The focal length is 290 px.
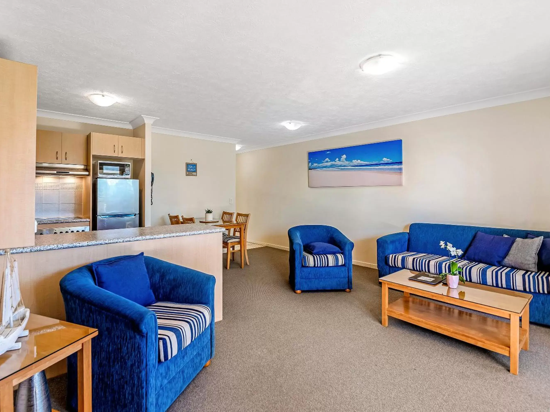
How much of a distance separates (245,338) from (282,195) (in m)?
4.45

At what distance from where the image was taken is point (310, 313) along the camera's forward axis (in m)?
3.22

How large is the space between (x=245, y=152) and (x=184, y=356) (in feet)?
21.0

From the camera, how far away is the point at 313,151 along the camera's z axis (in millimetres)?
5995

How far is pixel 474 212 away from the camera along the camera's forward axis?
4.06m

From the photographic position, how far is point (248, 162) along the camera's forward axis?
25.0ft

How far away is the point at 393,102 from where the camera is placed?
3.87 m

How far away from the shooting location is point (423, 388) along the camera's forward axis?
1.97 metres

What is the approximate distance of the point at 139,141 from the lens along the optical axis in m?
4.59

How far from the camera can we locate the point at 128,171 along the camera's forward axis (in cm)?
447

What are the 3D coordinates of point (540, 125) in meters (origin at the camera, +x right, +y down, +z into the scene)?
(3.20, -0.98, 3.57)

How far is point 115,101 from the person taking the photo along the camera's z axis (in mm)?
3653

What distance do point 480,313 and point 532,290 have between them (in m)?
0.51

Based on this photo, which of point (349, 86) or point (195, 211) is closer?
point (349, 86)

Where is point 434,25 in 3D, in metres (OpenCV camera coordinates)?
(1.16, -1.32, 2.12)

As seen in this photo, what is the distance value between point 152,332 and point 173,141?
462 centimetres

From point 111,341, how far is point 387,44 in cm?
287

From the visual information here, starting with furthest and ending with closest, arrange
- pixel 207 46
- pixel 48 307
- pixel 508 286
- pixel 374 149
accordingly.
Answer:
pixel 374 149
pixel 508 286
pixel 207 46
pixel 48 307

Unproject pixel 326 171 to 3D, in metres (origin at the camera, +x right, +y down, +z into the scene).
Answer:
(1.03, -0.70, 5.76)

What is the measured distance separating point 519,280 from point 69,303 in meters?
3.95

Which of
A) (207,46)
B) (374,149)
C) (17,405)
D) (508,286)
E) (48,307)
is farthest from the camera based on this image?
(374,149)

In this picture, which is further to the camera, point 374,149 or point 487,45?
point 374,149

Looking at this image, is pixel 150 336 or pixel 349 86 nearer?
pixel 150 336
